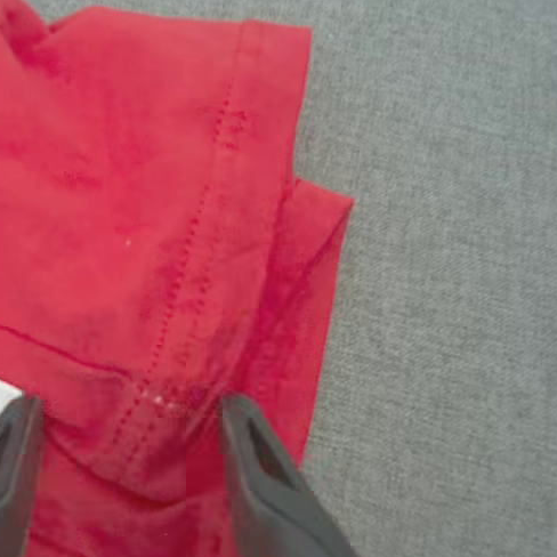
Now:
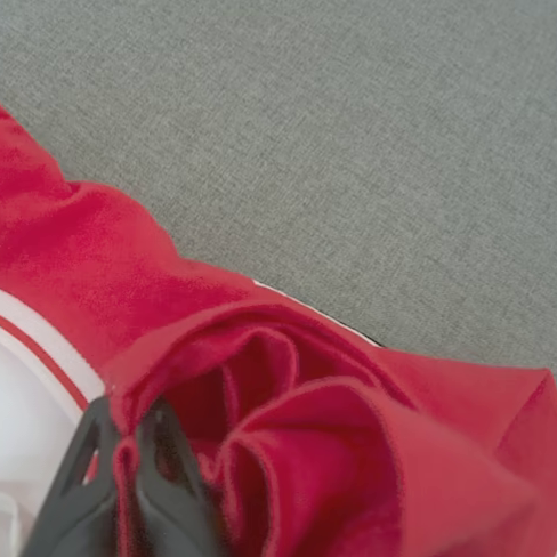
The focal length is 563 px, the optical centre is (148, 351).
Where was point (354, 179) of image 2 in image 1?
out of view
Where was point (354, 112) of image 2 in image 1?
out of view
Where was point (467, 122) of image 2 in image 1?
out of view
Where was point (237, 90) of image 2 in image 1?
out of view
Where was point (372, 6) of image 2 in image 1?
out of view
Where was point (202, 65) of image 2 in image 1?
out of view
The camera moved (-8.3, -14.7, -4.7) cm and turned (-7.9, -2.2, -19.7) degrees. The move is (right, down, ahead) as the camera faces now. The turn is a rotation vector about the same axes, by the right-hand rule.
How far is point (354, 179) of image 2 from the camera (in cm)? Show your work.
Same point in image 1: out of view, so can't triangulate
Depth by eye ≈ 21.1 cm
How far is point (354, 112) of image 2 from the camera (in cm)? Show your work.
Same point in image 1: out of view, so can't triangulate
Depth by eye ≈ 22.0 cm
